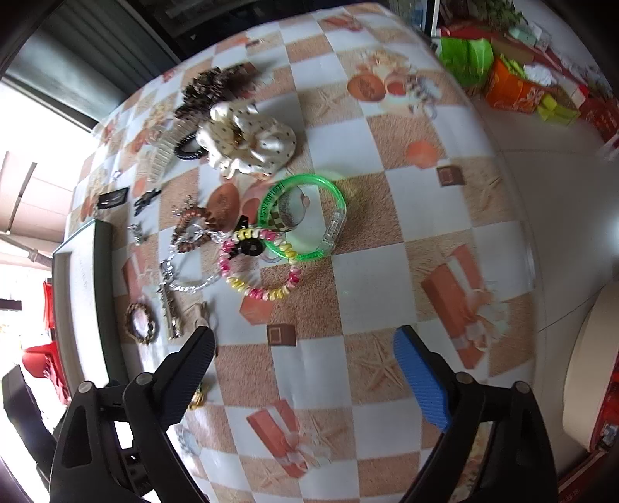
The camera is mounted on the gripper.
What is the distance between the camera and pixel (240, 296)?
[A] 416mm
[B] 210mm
B
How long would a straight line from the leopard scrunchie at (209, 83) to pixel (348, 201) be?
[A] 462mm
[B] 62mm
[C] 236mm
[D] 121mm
C
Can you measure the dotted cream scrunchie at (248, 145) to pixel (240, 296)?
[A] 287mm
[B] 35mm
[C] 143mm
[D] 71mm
C
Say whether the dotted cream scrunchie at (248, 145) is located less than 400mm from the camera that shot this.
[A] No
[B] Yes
B
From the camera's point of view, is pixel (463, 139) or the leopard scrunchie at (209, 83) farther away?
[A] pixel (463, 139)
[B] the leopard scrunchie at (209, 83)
B
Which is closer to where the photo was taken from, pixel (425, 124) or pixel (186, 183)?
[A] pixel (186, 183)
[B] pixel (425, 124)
B
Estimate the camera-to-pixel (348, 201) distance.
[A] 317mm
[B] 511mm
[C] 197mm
C
